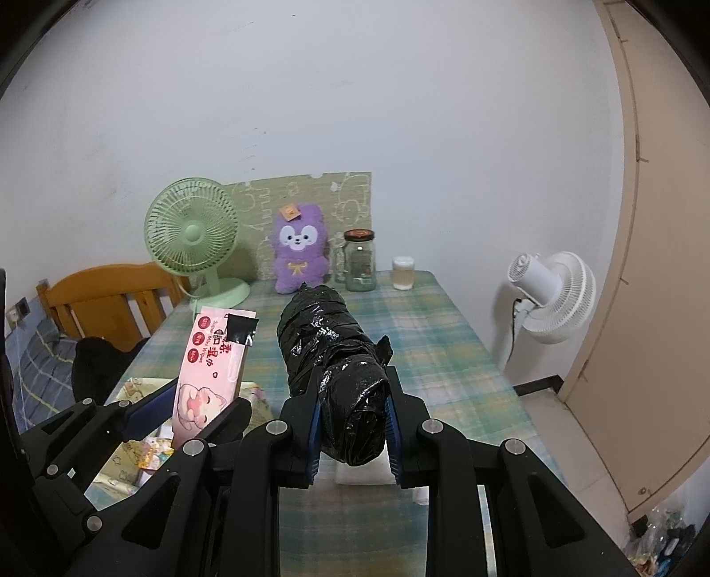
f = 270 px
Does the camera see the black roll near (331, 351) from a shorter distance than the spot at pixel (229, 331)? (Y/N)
Y

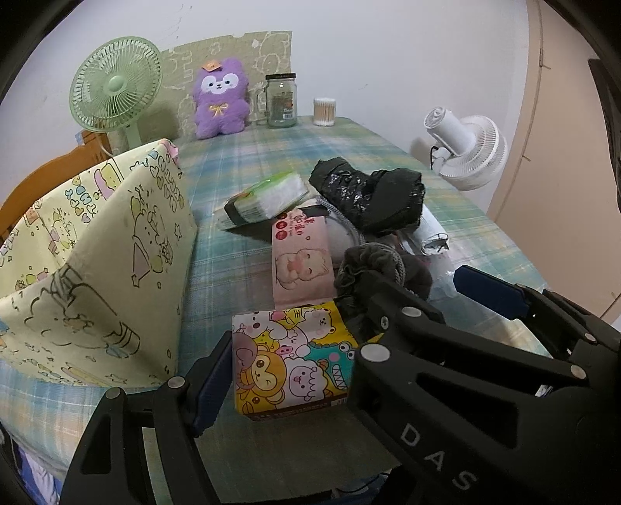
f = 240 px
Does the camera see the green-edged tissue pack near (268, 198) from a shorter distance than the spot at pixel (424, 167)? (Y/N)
Y

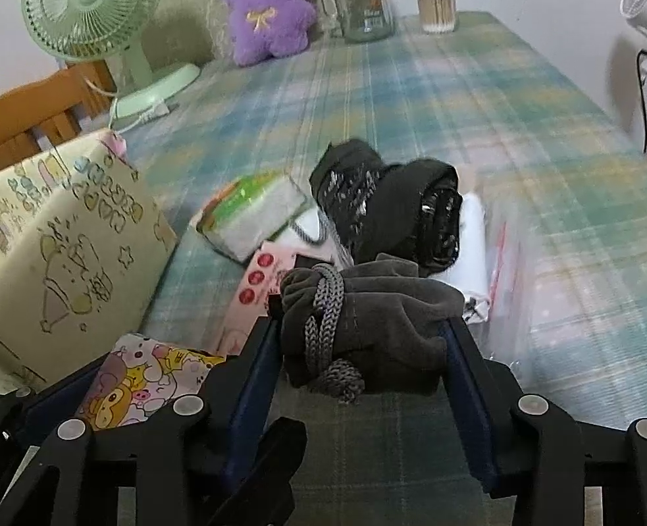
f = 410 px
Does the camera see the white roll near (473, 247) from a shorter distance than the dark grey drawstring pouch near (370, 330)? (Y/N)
N

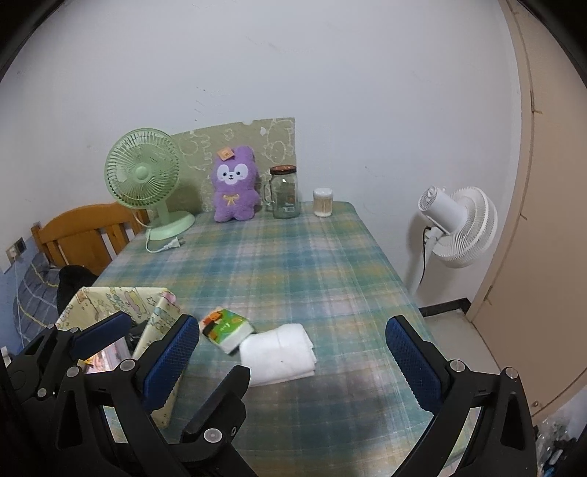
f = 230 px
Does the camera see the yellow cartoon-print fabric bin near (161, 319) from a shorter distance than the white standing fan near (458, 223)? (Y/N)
Y

